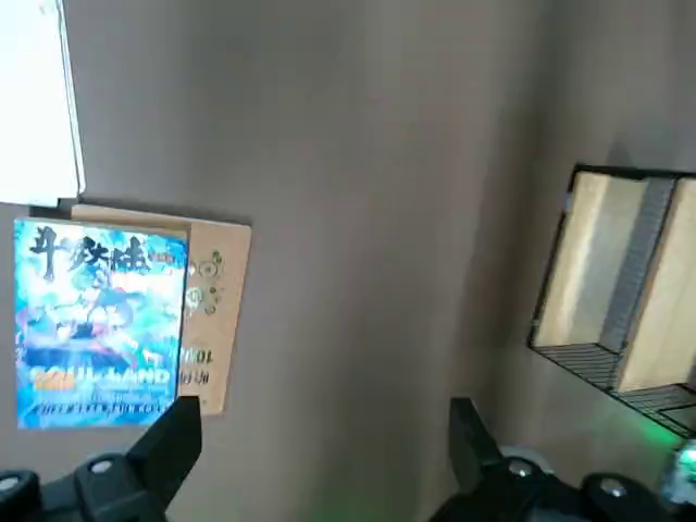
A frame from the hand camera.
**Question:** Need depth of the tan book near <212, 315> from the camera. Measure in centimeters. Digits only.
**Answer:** 47.5

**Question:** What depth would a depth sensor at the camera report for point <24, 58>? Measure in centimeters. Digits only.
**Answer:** 36.2

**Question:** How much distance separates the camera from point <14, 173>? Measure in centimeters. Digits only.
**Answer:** 38.3

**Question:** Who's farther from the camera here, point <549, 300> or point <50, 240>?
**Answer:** point <549, 300>

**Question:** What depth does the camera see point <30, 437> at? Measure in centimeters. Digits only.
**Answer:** 45.7

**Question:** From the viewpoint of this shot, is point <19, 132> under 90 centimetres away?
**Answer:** yes

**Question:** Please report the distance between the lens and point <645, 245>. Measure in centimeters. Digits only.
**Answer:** 71.8

